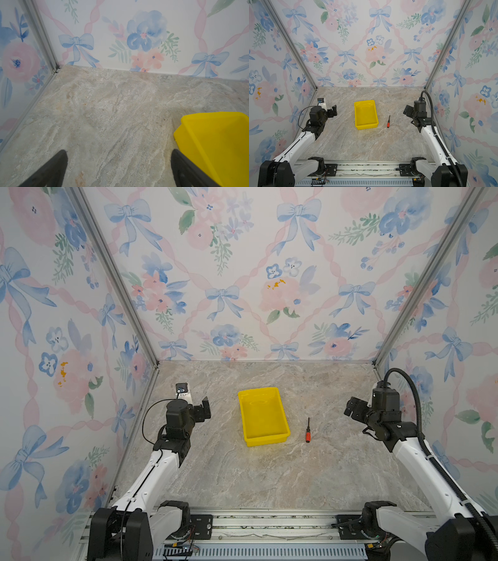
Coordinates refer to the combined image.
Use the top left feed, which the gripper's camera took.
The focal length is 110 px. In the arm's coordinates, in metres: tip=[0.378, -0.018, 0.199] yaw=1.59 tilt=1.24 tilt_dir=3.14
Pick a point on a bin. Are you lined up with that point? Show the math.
Bin: at (227, 144)
Going straight down, the gripper lands at: (113, 184)
Error right in the picture ~ 0.313 m
Error up in the picture ~ 0.078 m
Picture right, in the arm's axes = (cos(yaw), sin(yaw)) = (cos(1.59), sin(1.59)) = (-0.019, 1.000)
Picture up, in the arm's axes = (-sin(yaw), cos(yaw)) = (-1.000, -0.019)
Move = error right * picture right + error up * picture up = 0.313 * (-0.019, 1.000) + 0.078 * (-1.000, -0.019) = (-0.084, 0.312) m
New position = tip + move = (0.378, -0.018) + (-0.084, 0.312) = (0.294, 0.294) m
Length of the move = sqrt((-0.084)**2 + 0.312**2) = 0.323 m
Lined up (within 0.02 m)? 0.323 >= 0.02, so no
